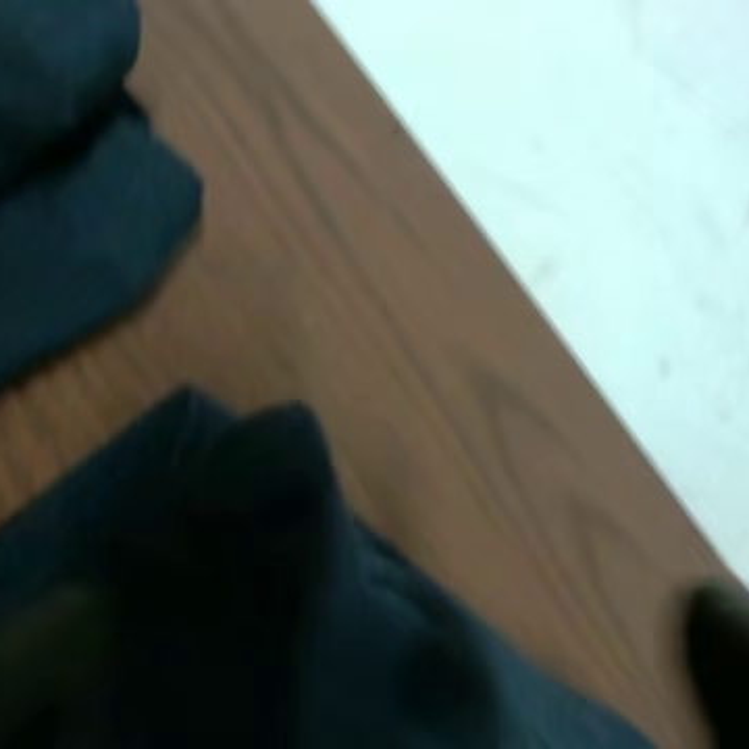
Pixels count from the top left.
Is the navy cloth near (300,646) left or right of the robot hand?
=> I'd say left.
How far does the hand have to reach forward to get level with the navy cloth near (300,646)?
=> Around 3.2 inches forward.
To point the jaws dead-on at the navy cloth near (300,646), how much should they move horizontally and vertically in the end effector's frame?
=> Shift 1.1 inches left and 3.8 inches down.
